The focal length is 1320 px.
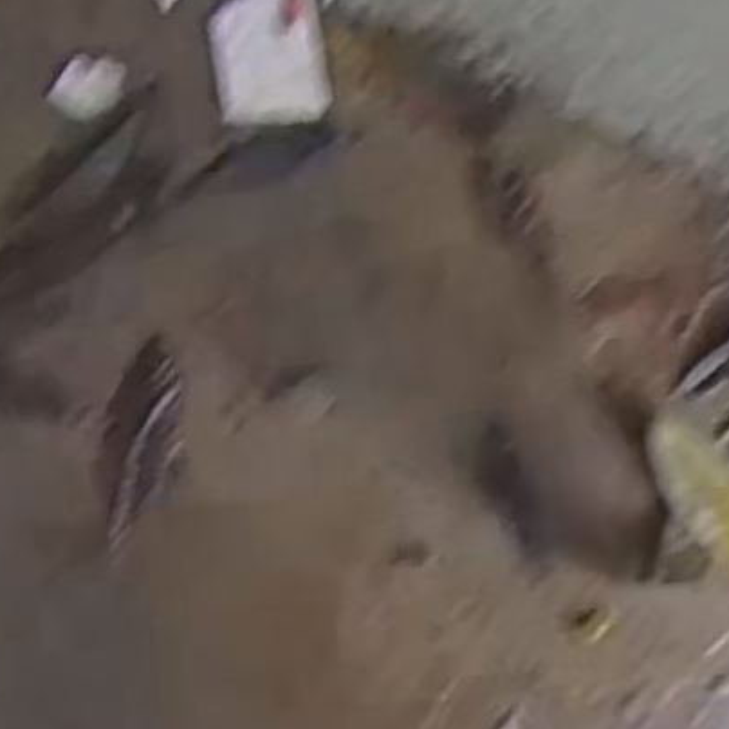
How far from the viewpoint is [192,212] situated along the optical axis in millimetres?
724

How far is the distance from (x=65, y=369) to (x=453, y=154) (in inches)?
9.66

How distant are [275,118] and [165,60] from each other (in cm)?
6.8

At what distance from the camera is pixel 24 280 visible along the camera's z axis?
72.9 cm

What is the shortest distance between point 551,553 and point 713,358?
142mm

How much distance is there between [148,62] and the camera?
716 millimetres

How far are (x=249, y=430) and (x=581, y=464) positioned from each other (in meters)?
0.184

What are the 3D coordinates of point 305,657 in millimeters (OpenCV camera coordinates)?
(-31, 156, 713)

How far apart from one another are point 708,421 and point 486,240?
0.521ft

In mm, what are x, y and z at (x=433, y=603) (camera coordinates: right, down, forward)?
(38, 131, 733)

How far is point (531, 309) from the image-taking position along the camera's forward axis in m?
0.728

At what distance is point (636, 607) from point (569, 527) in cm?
5.7

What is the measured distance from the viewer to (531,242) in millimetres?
727

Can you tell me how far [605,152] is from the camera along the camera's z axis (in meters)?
0.730

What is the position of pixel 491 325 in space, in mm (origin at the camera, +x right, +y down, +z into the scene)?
(70, -22, 730)

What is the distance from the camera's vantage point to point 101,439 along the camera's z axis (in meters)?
0.724

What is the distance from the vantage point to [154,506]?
2.353 feet

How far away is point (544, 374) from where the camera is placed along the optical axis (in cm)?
73.1
